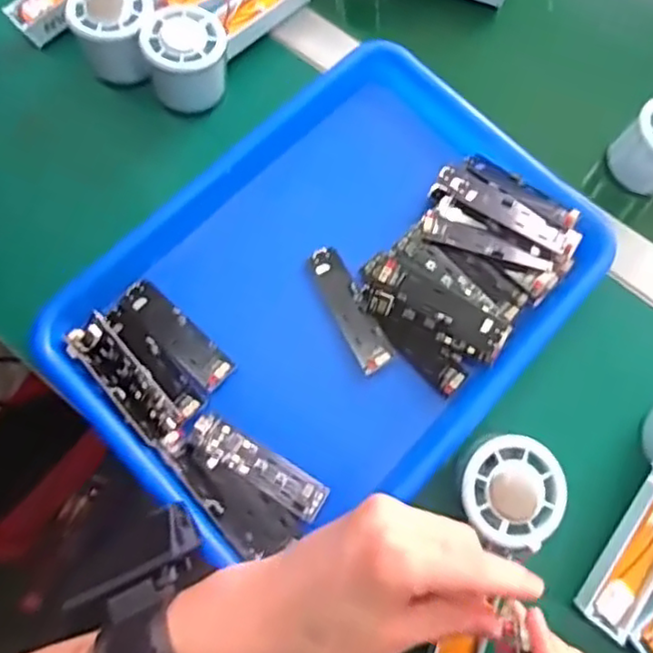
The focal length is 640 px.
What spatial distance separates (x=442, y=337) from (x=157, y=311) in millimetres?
192

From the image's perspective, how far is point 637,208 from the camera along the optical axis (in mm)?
507

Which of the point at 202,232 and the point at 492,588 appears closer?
the point at 492,588

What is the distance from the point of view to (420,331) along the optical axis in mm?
440

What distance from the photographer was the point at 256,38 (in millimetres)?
484

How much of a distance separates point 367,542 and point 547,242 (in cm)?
22.5

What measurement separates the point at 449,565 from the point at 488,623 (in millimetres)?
41

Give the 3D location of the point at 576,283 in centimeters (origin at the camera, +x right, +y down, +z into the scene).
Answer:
(17.4, -3.1, 43.2)

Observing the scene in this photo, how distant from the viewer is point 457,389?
43.5cm

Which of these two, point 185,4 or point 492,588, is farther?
point 185,4

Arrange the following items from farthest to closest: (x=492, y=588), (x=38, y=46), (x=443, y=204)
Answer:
(x=38, y=46) → (x=443, y=204) → (x=492, y=588)

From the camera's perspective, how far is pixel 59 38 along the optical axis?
1.639ft

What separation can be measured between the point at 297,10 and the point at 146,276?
24.5 centimetres

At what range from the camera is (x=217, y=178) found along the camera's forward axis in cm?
45.5

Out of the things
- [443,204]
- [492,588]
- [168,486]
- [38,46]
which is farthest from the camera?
[38,46]

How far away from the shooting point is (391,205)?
1.634 feet

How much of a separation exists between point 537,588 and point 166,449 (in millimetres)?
228

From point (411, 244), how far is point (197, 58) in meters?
0.199

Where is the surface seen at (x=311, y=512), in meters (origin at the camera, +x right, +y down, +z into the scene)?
(-0.006, 0.108, 0.426)

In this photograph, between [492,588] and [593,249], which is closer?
[492,588]

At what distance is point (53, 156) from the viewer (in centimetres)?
49.8

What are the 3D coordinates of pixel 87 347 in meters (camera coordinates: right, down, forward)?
(-0.152, 0.008, 0.447)

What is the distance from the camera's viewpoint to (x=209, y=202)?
0.460 metres
